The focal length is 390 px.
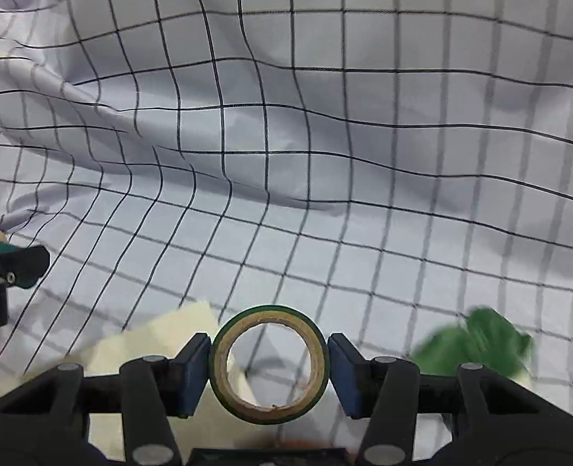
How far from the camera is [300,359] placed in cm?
25.9

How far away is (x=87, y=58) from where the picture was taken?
9.55 inches

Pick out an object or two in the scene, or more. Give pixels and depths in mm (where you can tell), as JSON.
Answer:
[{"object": "cream sheet", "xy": [154, 337], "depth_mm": 264}, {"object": "green tape roll", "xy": [269, 321]}]

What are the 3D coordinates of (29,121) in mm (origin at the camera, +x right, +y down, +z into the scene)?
(-219, -99, 278)

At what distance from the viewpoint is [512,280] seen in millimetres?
268

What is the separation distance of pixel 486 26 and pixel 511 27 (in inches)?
0.60

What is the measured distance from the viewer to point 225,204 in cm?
31.8

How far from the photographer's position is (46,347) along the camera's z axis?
265 millimetres

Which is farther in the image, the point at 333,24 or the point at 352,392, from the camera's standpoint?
the point at 333,24

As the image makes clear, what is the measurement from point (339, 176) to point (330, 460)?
0.803 feet

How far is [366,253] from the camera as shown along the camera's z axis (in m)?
0.303

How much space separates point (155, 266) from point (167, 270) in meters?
0.012

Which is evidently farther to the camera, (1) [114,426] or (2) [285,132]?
(2) [285,132]

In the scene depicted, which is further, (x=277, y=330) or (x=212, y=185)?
(x=212, y=185)

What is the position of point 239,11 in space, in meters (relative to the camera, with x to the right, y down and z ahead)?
(-0.028, -0.136, 0.214)

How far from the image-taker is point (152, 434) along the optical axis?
0.193 feet

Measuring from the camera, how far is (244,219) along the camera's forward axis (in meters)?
0.324

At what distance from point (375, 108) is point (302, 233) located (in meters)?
0.120
